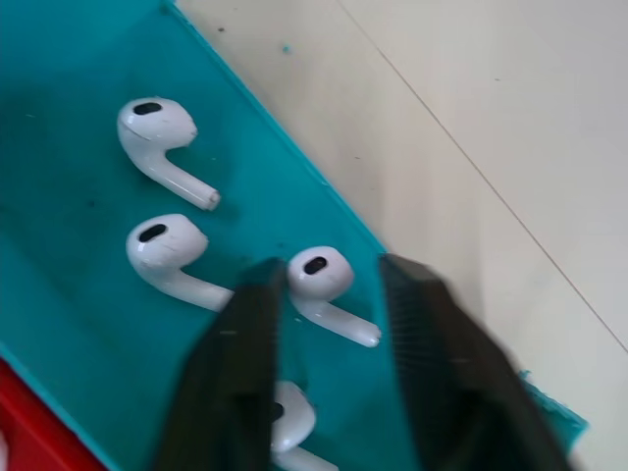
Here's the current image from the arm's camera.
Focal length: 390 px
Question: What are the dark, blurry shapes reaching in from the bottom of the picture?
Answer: They look like the fingers of the gripper.

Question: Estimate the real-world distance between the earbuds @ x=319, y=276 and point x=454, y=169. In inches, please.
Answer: 3.0 inches

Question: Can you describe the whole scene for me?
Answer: Several white wireless earbuds lie spread out in a shallow teal tray on a pale surface. Dark, out-of-focus gripper fingers reach in from the bottom, and part of something red shows in the lower left corner.

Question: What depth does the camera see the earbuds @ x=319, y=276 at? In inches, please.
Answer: 3.9 inches

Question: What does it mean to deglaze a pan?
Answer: Loosening browned bits with liquid

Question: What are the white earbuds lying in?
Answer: A teal tray

